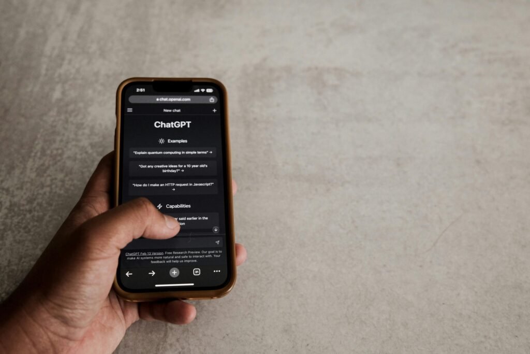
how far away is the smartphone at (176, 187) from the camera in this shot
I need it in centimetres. The depth of the smartphone at (176, 187) is 39.6 cm.
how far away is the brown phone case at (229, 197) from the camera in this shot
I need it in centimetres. The depth of the brown phone case at (229, 197) is 39.8 cm.
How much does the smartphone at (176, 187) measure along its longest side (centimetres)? The estimated length of the smartphone at (176, 187) is 14.8 cm.
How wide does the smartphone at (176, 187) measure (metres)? Measured across, the smartphone at (176, 187) comes to 0.078 m.
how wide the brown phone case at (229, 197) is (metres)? The real width of the brown phone case at (229, 197) is roughly 0.075 m.
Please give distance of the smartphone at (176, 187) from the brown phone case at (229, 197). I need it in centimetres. The estimated distance from the brown phone case at (229, 197) to the smartphone at (176, 187) is 3.7 cm.
